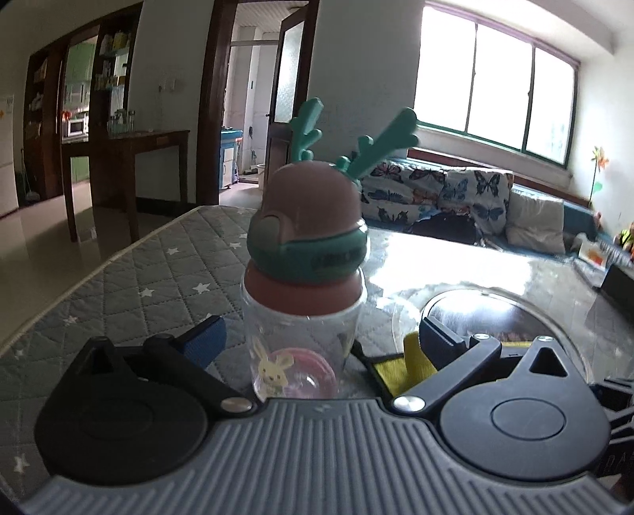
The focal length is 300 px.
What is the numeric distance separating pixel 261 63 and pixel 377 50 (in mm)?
2560

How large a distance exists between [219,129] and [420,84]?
1794 millimetres

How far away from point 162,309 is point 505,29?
3.26 m

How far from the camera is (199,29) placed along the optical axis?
1.67 meters

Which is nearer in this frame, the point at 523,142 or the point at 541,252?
the point at 541,252

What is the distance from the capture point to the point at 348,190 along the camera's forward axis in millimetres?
141

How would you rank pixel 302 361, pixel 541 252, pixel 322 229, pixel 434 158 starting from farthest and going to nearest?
1. pixel 434 158
2. pixel 541 252
3. pixel 302 361
4. pixel 322 229

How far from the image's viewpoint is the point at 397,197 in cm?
172.1

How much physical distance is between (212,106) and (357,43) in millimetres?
1175

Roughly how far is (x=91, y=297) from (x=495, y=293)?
1.906ft

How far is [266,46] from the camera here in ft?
10.94

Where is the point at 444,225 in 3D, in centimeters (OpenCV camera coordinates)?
(59.9, -12.0, 136.3)

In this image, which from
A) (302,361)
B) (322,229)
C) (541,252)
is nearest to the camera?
(322,229)

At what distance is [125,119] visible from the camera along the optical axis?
5.855 ft

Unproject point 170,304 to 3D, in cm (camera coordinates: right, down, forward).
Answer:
(-17.4, 6.3, 30.4)

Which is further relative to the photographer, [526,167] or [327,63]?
[526,167]

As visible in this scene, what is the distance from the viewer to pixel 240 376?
0.23 m

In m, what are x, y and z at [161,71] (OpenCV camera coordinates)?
(-1.311, -1.441, 1.804)

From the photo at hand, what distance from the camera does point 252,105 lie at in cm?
372.8

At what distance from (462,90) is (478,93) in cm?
17.1

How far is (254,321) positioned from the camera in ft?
0.52

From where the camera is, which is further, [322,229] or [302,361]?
[302,361]

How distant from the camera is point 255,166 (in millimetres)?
4031
